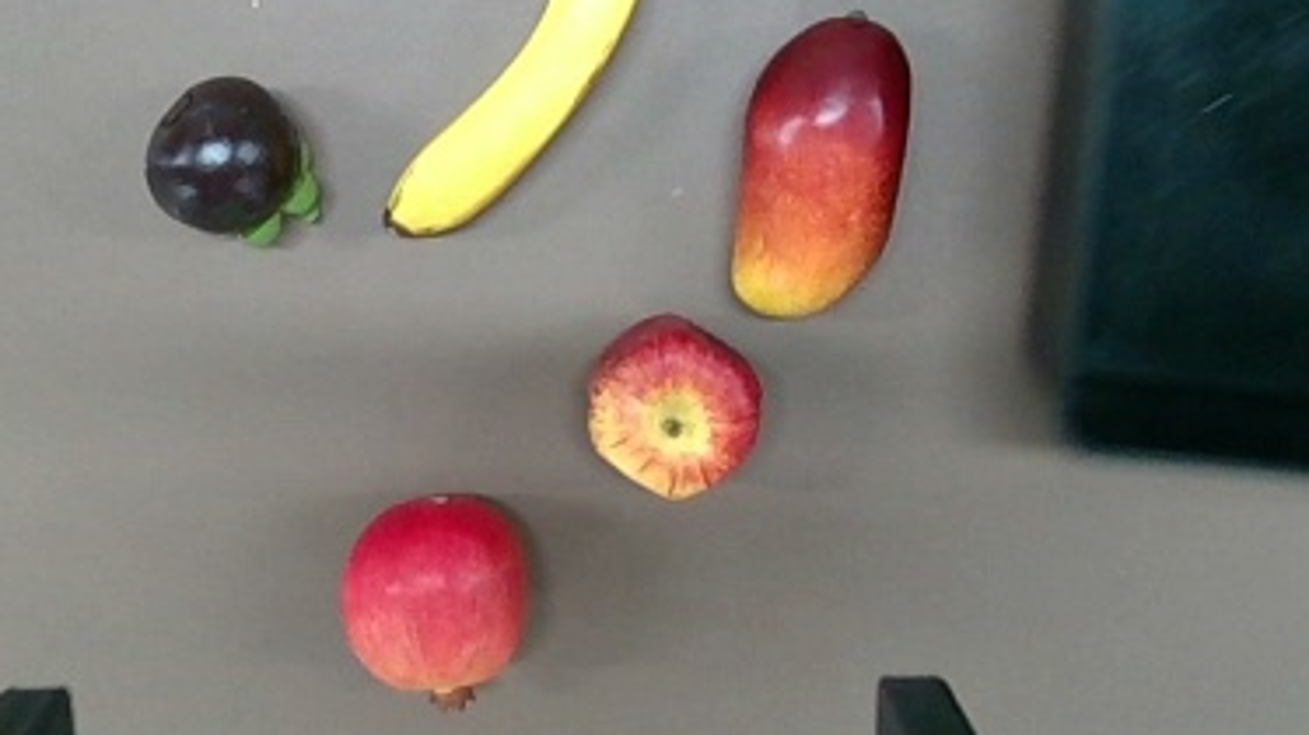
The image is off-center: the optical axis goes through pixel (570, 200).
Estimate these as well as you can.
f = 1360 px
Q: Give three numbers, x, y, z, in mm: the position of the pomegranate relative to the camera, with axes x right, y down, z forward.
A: (-51, 143, 526)
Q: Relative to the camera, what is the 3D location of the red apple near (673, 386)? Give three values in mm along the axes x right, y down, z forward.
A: (39, 71, 520)
